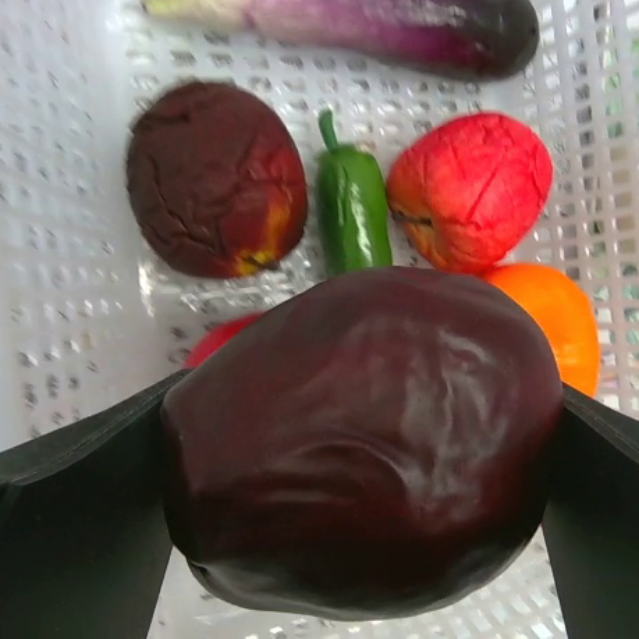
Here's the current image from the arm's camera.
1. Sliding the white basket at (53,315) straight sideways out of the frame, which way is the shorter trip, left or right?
Left
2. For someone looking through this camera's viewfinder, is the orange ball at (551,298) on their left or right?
Right
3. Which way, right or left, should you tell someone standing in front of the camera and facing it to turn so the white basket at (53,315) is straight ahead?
Right
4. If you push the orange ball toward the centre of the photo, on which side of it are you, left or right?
Right
